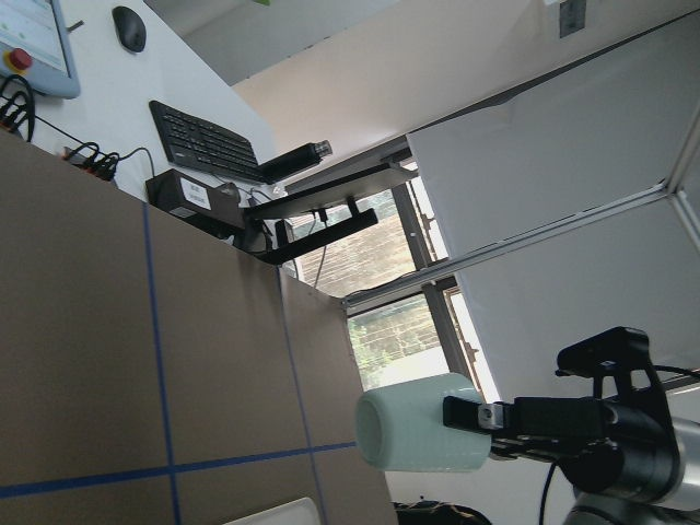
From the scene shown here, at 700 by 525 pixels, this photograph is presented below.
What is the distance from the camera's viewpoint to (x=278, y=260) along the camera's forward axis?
126.8 cm

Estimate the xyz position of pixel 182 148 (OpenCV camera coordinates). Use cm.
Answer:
(-37.9, -26.4, 114.7)

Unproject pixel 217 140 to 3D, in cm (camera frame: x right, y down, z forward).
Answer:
(-34.8, -32.5, 132.8)

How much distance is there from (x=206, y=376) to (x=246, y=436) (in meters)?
0.13

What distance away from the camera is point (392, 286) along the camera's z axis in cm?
142.0

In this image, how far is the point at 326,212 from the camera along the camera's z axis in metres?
1.40

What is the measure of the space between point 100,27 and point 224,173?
0.42 metres

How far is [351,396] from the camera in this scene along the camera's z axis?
1.30m

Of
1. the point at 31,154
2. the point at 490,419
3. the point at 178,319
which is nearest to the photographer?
the point at 490,419

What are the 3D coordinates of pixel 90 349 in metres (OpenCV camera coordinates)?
(-0.308, 0.100, 0.602)

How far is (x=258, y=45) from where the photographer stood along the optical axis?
2.35 metres

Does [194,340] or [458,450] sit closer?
[458,450]

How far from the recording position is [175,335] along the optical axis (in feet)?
2.46

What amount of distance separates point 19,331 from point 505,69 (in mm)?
2712

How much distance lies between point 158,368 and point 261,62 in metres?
1.96

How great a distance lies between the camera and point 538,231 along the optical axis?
1.33m

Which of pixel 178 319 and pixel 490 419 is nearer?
pixel 490 419

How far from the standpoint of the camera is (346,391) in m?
1.27

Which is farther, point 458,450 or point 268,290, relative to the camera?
point 268,290

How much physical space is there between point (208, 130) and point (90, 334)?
2.676 ft

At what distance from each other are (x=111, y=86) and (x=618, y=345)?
0.99 metres

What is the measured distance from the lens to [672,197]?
1243mm

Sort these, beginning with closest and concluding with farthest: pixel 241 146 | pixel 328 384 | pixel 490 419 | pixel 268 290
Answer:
pixel 490 419 < pixel 268 290 < pixel 328 384 < pixel 241 146
